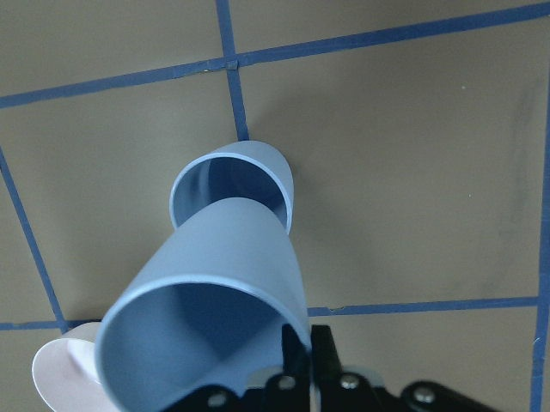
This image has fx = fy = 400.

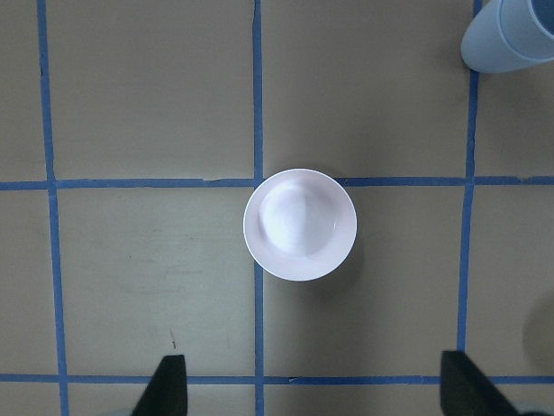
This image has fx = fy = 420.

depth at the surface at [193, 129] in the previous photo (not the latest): 34.9 cm
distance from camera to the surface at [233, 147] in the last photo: 47.4 cm
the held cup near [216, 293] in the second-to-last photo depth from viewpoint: 22.4 cm
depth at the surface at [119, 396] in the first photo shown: 14.7 cm
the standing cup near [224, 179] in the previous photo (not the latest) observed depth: 34.5 cm
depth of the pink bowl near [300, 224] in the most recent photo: 47.5 cm
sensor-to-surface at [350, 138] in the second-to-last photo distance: 33.2 cm
